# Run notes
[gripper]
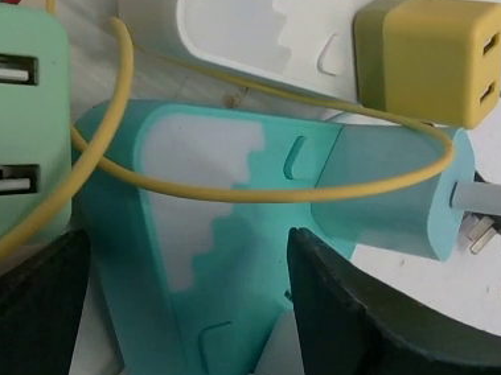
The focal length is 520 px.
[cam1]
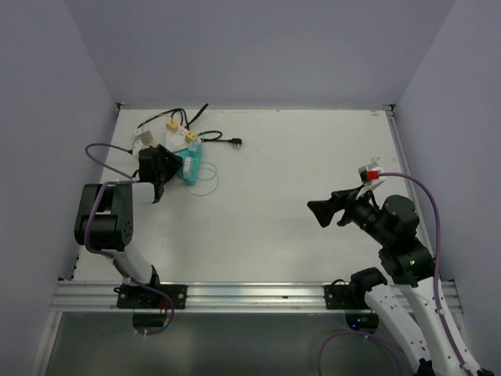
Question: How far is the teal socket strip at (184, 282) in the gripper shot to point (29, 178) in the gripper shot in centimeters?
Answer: 5.9 cm.

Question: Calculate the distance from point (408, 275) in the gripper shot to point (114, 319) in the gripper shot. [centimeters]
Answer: 19.2 cm.

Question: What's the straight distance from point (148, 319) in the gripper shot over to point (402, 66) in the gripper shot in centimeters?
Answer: 12.0 cm.

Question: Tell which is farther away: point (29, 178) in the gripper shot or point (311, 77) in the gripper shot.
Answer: Point (311, 77) in the gripper shot.

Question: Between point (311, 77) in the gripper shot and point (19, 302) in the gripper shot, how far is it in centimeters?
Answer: 12.3 cm.

